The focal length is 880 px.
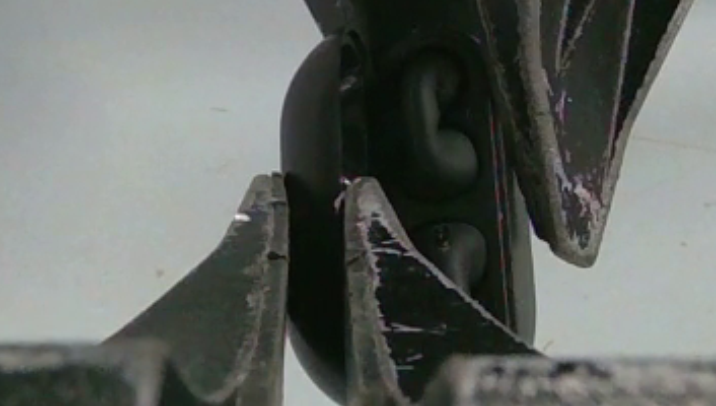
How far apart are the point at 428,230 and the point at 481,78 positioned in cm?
3.0

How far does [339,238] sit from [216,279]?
2.9cm

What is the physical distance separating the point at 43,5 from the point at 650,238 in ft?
1.390

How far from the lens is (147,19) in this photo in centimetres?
56.9

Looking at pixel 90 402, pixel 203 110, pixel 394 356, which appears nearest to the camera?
pixel 90 402

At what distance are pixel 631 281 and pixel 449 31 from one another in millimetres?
310

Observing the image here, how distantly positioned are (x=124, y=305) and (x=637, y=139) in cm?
29.4

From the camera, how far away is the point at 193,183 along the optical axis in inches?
20.21

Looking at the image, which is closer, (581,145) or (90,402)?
(90,402)

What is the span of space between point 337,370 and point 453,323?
4.4cm

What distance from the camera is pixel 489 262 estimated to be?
0.505 feet

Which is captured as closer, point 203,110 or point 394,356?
point 394,356

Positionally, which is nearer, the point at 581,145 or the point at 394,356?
the point at 394,356

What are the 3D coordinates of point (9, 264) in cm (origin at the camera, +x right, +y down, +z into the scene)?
(-20.6, 3.6, 51.5)

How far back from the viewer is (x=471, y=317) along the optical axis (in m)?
0.091

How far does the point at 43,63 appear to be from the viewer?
571 millimetres

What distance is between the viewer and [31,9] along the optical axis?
594 mm

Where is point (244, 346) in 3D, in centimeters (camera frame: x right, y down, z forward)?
(-1.0, 1.3, 8.2)

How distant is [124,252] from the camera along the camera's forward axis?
1.653ft

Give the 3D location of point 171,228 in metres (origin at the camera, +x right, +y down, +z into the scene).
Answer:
(-0.107, 0.014, 0.504)

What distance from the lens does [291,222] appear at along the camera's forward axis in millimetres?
122

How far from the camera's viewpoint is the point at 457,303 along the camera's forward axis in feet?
0.309

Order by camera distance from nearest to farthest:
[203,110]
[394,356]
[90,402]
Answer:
[90,402] < [394,356] < [203,110]
